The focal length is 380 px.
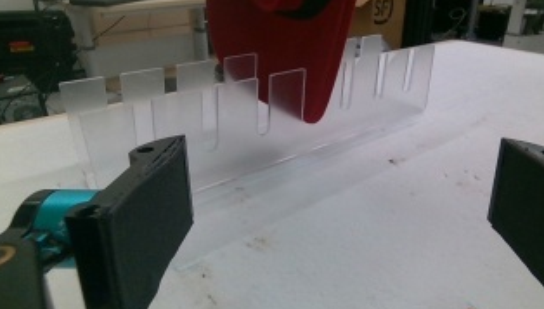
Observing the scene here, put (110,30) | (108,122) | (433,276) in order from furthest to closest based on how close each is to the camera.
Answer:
(110,30), (108,122), (433,276)

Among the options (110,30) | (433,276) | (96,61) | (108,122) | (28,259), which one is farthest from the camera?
(110,30)

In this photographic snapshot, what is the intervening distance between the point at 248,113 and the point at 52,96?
264.5cm

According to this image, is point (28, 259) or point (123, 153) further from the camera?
point (123, 153)

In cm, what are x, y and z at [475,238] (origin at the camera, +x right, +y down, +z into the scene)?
(11.2, 4.6, 19.9)

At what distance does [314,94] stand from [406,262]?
0.427 feet

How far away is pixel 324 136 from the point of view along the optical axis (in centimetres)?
29.7

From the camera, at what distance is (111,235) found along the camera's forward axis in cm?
6.4

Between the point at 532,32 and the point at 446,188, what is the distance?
266.8 centimetres

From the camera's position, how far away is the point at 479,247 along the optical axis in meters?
0.192

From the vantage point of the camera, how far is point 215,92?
0.755 ft

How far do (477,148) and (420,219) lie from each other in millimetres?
117

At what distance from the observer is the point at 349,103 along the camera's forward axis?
0.977ft

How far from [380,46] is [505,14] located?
12.563ft

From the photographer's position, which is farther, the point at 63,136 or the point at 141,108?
the point at 63,136

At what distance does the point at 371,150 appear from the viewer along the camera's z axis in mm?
294

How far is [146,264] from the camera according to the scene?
7.6cm

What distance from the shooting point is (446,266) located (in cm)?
18.2

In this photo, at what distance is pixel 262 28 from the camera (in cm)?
26.7

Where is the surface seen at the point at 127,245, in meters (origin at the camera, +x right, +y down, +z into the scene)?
(-0.025, 0.016, 0.069)

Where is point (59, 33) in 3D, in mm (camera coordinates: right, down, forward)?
(-1307, -748, 2401)

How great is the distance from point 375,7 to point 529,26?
48.91 inches

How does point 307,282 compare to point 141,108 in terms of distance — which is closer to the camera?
point 307,282
